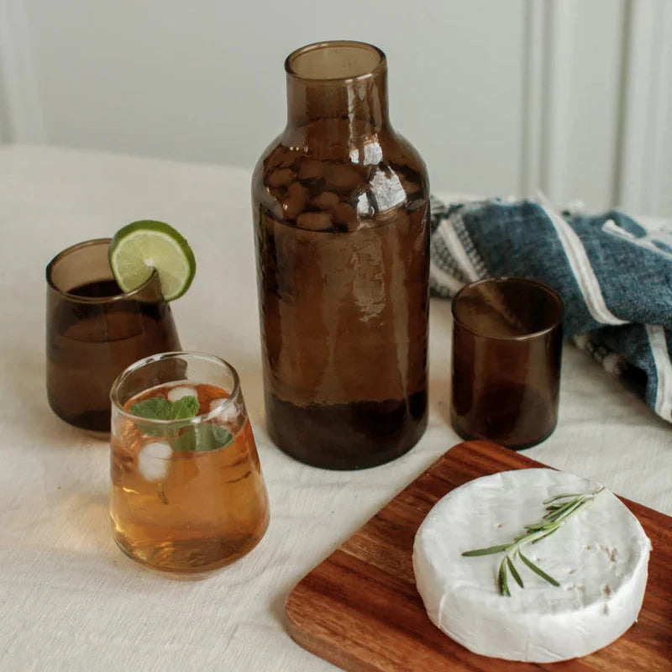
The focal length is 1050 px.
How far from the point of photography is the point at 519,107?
2.26m

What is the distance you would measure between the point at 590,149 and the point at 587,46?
0.24 meters

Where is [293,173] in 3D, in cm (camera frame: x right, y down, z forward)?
(-3, -12, 80)

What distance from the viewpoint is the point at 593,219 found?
1106mm

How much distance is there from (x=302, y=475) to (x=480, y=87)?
60.1 inches

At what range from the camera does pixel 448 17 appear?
2168 mm

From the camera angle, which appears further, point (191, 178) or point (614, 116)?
point (614, 116)

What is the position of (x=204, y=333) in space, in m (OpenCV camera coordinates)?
(-0.14, 0.00, 1.10)

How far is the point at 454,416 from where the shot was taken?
951 millimetres

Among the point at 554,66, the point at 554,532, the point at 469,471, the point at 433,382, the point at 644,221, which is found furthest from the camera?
the point at 554,66

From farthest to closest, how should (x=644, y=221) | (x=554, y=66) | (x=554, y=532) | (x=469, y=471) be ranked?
1. (x=554, y=66)
2. (x=644, y=221)
3. (x=469, y=471)
4. (x=554, y=532)

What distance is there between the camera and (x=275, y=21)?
2271mm

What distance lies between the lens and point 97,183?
1389mm

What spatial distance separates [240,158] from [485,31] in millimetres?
655

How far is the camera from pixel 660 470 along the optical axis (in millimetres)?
895

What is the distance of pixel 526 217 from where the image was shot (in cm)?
107

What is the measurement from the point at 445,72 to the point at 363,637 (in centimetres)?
172

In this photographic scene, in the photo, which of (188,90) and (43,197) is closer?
(43,197)

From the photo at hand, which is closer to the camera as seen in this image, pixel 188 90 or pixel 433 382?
pixel 433 382

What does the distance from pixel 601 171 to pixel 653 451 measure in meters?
1.52

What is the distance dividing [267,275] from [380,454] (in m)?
0.19

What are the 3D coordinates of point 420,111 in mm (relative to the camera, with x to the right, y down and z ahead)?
(186, -496, 2309)

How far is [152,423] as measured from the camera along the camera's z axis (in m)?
0.72
